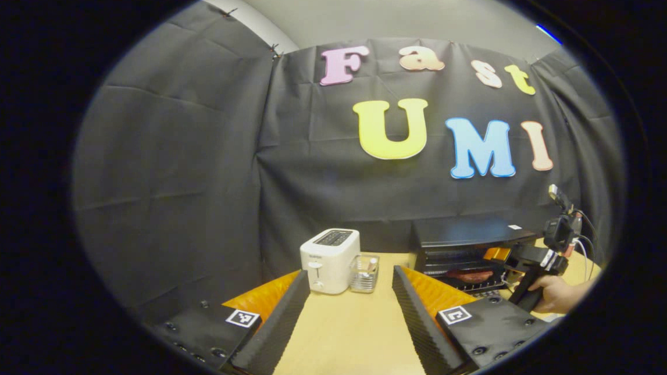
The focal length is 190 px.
[request] Find the depth of pixel 385,104. Report lengths in inches. Number only.
[reply] 31.6
[request] Find the depth of pixel 434,148. Report lengths in inches. Number only.
[reply] 28.8
[request] Find the depth of pixel 405,204. Report lengths in inches. Number only.
[reply] 30.3
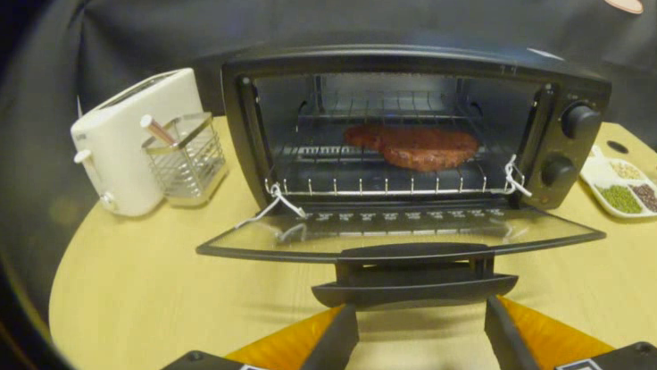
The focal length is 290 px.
[request] Find the depth of pixel 287,267. Report lengths in inches. Number only.
[reply] 11.2
[request] Find the depth of pixel 278,162. Report lengths in inches. Number only.
[reply] 12.4
[request] Find the depth of the door handle near 413,284. Report lengths in inches. Number only.
[reply] 5.5
